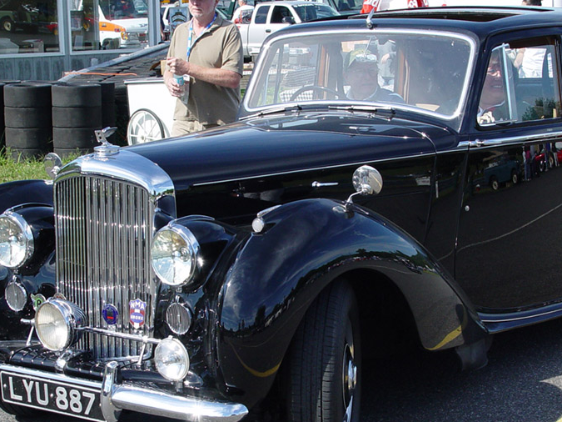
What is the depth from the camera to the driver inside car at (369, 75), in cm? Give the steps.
Edges: (347, 97), (402, 97)
True size parallel to the image plane: about 27.0 cm
Size in pixels = 402 - 347 = 55 px
Focal length: about 890 px
Depth = focal length * true size / size in pixels = 890 * 27.0 / 55 = 436.9 cm
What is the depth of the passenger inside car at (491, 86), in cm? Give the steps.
Edges: (495, 49), (493, 122)
True size parallel to the image plane: about 34.4 cm
Size in pixels = sqrt((495 - 493)^2 + (122 - 49)^2) = 73 px
Depth = focal length * true size / size in pixels = 890 * 34.4 / 73 = 419.4 cm
